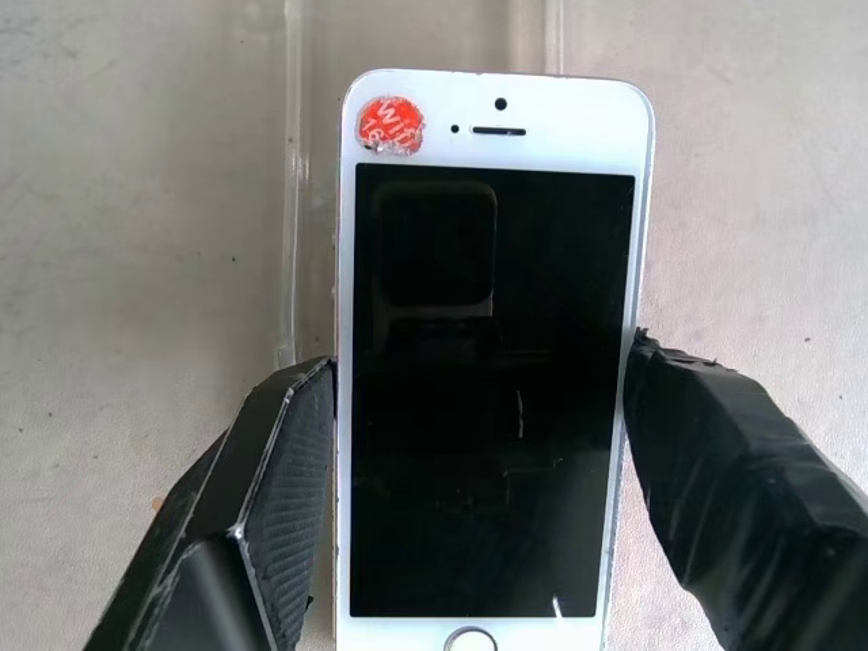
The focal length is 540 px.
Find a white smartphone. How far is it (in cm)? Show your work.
Position in the image: (495, 189)
Edges: (339, 359), (624, 366)
Size in pixels = √((624 - 339)² + (366 - 359)²) = 285 px
Real size ≈ 5.2 cm
Distance = focal length · real size / size in pixels = 540 · 5.2 / 285 = 9.9 cm
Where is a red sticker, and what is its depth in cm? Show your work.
Position in the image: (389, 121)
Edges: (358, 125), (423, 125)
Size in pixels = 423 - 358 = 65 px
Real size ≈ 1.1 cm
Distance = focal length · real size / size in pixels = 540 · 1.1 / 65 = 9.1 cm
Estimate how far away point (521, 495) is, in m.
0.10
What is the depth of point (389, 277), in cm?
9.6
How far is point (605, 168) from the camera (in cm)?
9.6
